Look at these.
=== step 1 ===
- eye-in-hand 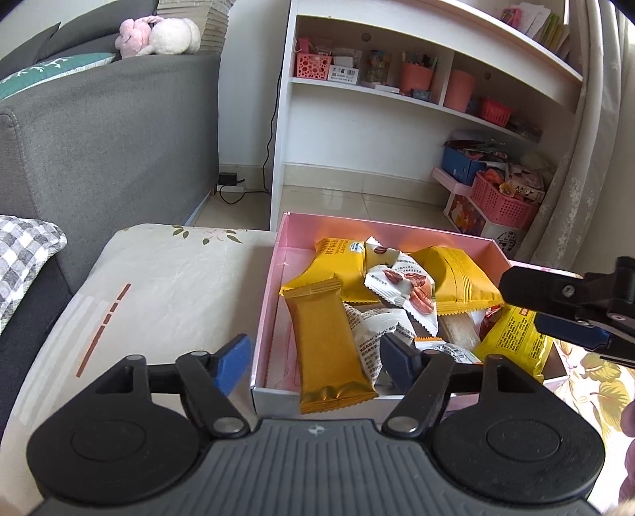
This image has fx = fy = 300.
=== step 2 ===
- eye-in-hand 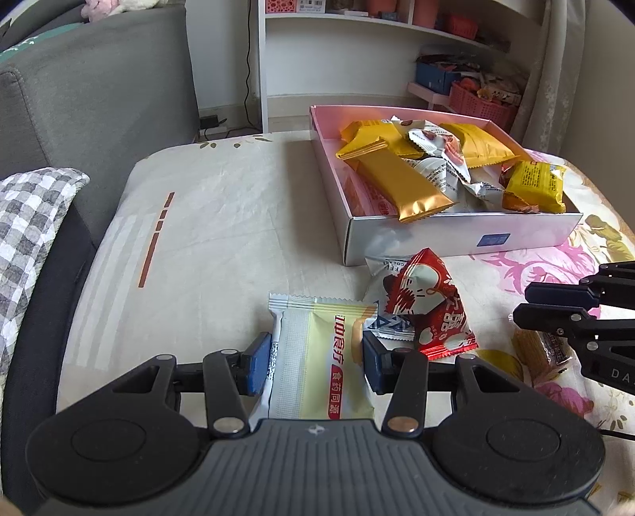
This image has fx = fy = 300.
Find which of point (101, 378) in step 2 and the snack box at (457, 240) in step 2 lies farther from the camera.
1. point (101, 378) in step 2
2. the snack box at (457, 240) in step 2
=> 2
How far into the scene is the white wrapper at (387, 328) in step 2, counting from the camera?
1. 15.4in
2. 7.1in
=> 2
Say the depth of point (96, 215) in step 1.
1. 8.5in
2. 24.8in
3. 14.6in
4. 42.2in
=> 3
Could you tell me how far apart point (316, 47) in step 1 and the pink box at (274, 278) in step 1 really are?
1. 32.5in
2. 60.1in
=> 1
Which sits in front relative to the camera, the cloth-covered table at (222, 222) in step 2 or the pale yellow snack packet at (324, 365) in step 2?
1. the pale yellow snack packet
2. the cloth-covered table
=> 1
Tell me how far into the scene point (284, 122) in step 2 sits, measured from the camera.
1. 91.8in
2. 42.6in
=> 2
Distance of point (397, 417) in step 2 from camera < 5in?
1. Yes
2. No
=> 1
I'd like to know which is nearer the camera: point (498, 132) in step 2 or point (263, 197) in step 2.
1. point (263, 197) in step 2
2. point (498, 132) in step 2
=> 1
